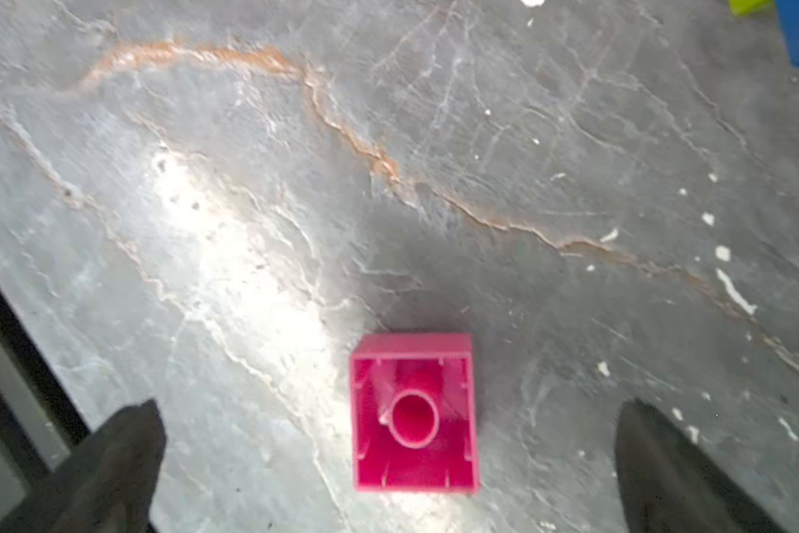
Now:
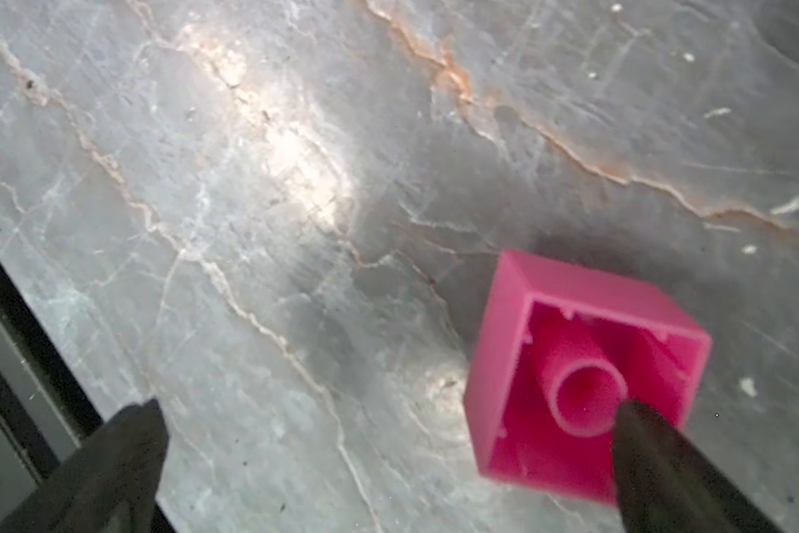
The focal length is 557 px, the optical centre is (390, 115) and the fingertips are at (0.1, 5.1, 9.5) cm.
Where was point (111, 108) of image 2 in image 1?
[133, 206]
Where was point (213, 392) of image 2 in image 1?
[212, 430]
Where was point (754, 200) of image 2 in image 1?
[589, 233]
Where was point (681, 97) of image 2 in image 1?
[534, 167]
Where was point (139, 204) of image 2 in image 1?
[153, 279]
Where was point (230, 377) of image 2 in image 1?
[226, 414]
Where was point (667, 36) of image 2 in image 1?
[521, 129]
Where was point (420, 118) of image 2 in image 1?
[364, 195]
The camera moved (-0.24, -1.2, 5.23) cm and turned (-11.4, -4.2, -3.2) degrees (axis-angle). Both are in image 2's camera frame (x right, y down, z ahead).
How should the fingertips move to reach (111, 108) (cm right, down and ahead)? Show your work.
Same point in image 1: (133, 206)
Lens distortion: small
Corrected for the turn = (133, 206) rotated by (11.4, 4.2, 3.2) degrees = (182, 81)
Disparity in x = 182 − 111 = 71 px
Pixels from centre = 182 − 390 = -208 px
Depth = (focal length × move right − pixels from centre × move ahead) ÷ disparity = (557 × (-0.24) − (-208) × 5.23) ÷ 71 = (-133.68 − (-1087.84)) ÷ 71 = 954.16 ÷ 71 = 13.4 cm
Right of the camera = (x − centre x) × depth ÷ focal length = (111 − 390) × 13.4 ÷ 557 = -6.7 cm
Down from the camera = (y − centre y) × depth ÷ focal length = (108 − 115) × 13.4 ÷ 557 = -0.2 cm
From the fingertips = (right, down, depth) − fingertips = (-6.7, -0.2, 13.4) − (0.1, 5.1, 9.5) = (-6.8, -5.3, 3.9) cm
Would the fingertips close on that exact spot? no
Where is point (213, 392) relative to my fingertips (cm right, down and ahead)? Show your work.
Same point in image 1: (212, 430)
Lens distortion: small
Corrected for the turn = (212, 430) rotated by (11.4, 4.2, 3.2) degrees = (256, 284)
Disparity in y = 284 − 392 = -108 px
Pixels from centre = 284 − 115 = 169 px
Depth = (focal length × move down − pixels from centre × move ahead) ÷ disparity = (557 × (-1.2) − 169 × 5.23) ÷ (-108) = (-668.4 − 883.87) ÷ (-108) = -1552.27 ÷ (-108) = 14.4 cm
Right of the camera ≈ -4.6 cm
Down from the camera ≈ 6.7 cm
From the fingertips = (right, down, depth) − fingertips = (-4.6, 6.7, 14.4) − (0.1, 5.1, 9.5) = (-4.7, 1.6, 4.9) cm
Would the fingertips close on that exact spot? no
